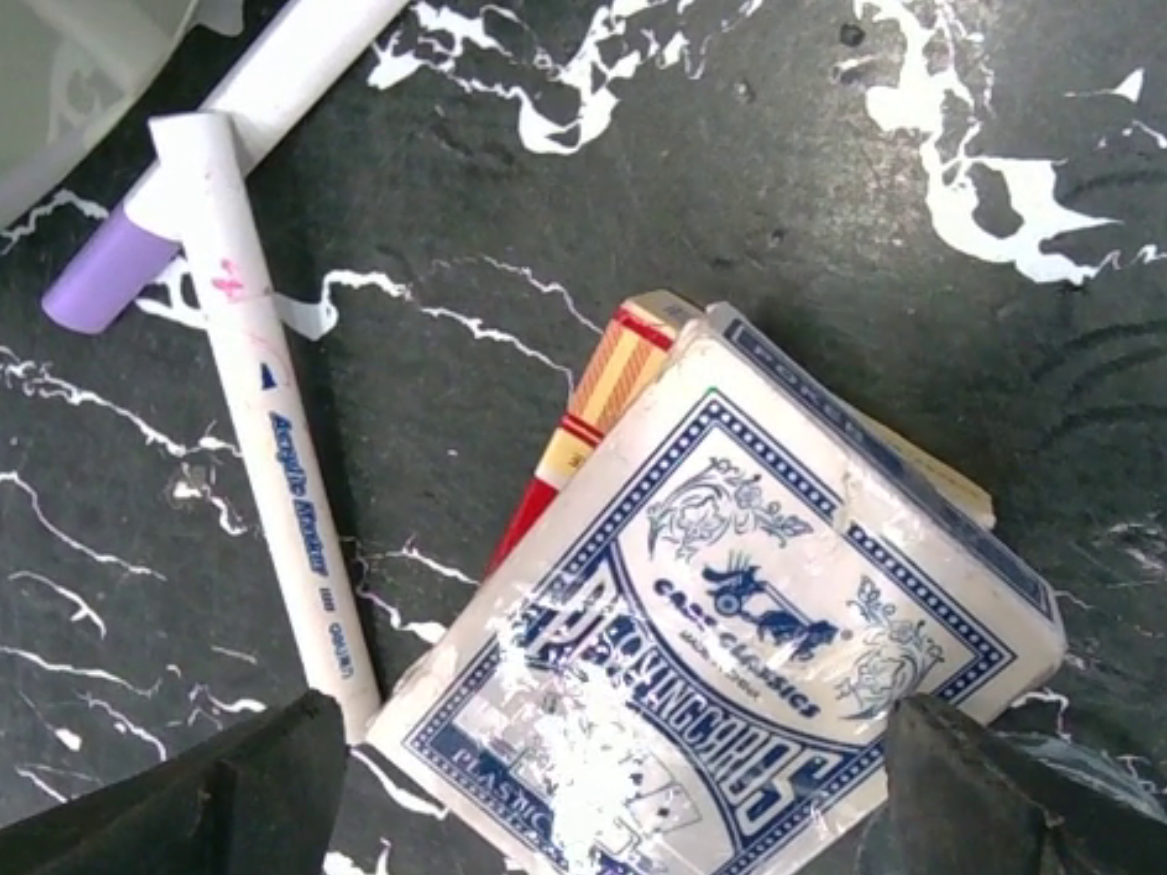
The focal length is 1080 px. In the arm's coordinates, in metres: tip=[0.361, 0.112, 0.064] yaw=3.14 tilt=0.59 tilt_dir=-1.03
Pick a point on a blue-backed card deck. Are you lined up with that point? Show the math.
Blue-backed card deck: pixel (745, 589)
Spot straight below the gripper: (637, 683)
Offset right in the picture ≈ 0.016 m
Offset up in the picture ≈ 0.017 m
Picture right, in the arm's axes = (cos(yaw), sin(yaw)) = (cos(3.14), sin(3.14)) = (-1.000, 0.002)
Picture up, in the arm's axes = (-sin(yaw), cos(yaw)) = (-0.002, -1.000)
Move = offset right · picture right + offset up · picture up = 0.016 · (-1.000, 0.002) + 0.017 · (-0.002, -1.000) = (-0.016, -0.017) m
Target = tip + move = (0.361, 0.112) + (-0.016, -0.017) = (0.345, 0.095) m
Length of the move = √((-0.016)² + (-0.017)²) = 0.023 m
Lined up (within 0.02 m)? 0.023 ≥ 0.02, so no
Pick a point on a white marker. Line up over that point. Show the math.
White marker: pixel (194, 137)
Spot straight below the gripper: (637, 683)
Offset right in the picture ≈ -0.082 m
Offset up in the picture ≈ 0.077 m
Picture right, in the arm's axes = (cos(yaw), sin(yaw)) = (cos(3.14), sin(3.14)) = (-1.000, 0.002)
Picture up, in the arm's axes = (-sin(yaw), cos(yaw)) = (-0.002, -1.000)
Move = offset right · picture right + offset up · picture up = -0.082 · (-1.000, 0.002) + 0.077 · (-0.002, -1.000) = (0.082, -0.077) m
Target = tip + move = (0.361, 0.112) + (0.082, -0.077) = (0.443, 0.035) m
Length of the move = √(0.082² + (-0.077)²) = 0.112 m
Lined up already (within 0.02 m)? 0.112 ≥ 0.02, so no
